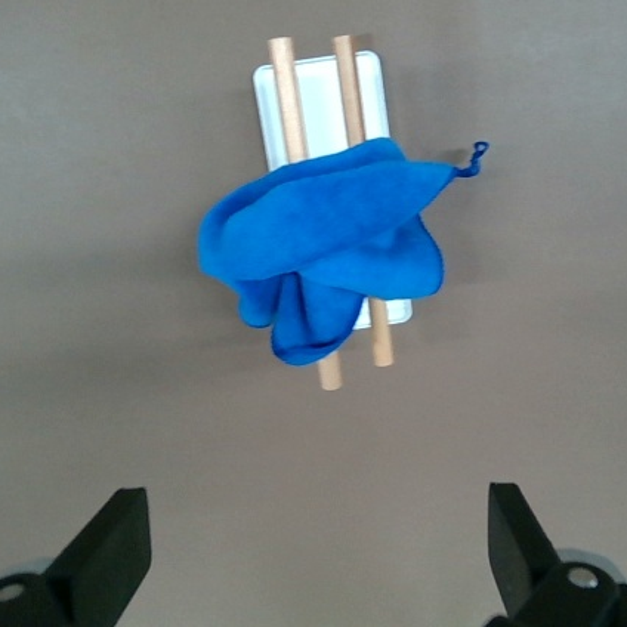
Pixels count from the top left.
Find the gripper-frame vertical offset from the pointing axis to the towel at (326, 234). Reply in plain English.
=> The TCP, moving up or down in the end effector's frame to center on the towel at (326, 234), needs to go 7.2 centimeters up.
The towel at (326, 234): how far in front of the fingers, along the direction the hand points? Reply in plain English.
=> The along-axis distance from the fingertips to the towel at (326, 234) works out to 21.2 centimeters.
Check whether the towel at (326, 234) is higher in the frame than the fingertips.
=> Yes.
